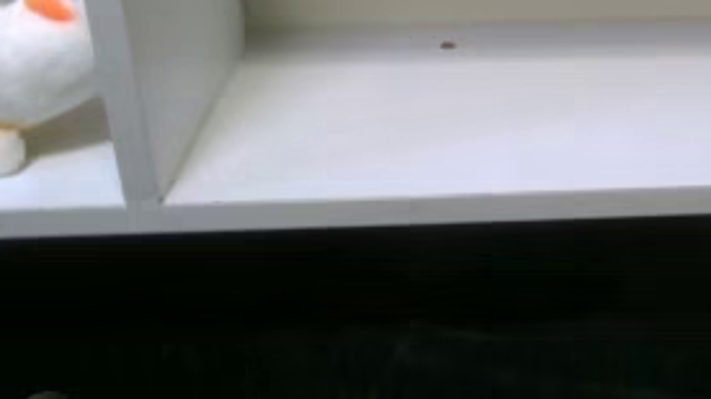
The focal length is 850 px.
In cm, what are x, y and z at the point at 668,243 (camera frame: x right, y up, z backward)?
(16.5, -2.4, -42.8)

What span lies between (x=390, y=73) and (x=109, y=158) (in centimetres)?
14.1

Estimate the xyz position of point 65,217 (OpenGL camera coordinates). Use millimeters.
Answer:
(-103, -6, -328)

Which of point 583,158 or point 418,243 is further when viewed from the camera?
point 418,243

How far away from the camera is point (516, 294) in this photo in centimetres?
40.2

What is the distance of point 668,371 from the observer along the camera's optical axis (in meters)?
0.34

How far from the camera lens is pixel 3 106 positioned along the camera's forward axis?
33.8 centimetres

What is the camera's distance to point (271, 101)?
0.40 metres

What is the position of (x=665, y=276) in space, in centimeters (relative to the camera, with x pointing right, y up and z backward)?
(15.3, -3.9, -40.1)

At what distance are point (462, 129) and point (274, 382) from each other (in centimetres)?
13.2

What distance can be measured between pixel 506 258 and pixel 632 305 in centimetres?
7.2

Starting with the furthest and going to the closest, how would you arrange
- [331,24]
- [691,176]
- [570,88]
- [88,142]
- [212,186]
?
[331,24] → [570,88] → [88,142] → [212,186] → [691,176]

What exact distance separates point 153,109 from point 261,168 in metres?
0.05

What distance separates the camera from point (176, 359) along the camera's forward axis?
0.39 meters

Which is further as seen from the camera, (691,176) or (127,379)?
(127,379)

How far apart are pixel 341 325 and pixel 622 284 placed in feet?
0.45

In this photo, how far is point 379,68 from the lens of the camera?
1.406 feet

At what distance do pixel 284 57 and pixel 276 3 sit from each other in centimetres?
5.0

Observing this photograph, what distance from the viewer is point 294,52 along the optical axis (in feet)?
1.49

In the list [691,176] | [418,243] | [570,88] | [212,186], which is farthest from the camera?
[418,243]

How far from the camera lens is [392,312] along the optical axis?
1.311 feet

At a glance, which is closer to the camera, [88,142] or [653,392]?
[653,392]

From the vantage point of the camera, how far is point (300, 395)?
14.08 inches
